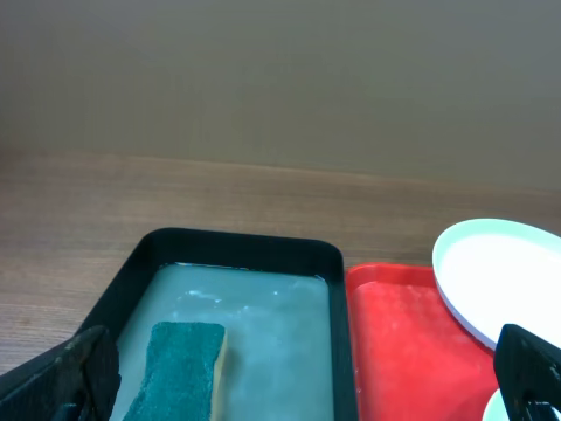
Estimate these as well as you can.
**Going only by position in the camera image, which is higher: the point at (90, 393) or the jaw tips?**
the jaw tips

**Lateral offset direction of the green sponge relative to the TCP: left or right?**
left

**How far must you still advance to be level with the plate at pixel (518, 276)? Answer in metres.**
0.261

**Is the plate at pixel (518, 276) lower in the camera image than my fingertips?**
no

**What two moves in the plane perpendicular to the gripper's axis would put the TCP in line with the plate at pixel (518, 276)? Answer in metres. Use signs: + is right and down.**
[0.226, 0.167]

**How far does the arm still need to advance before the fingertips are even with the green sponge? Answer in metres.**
0.090

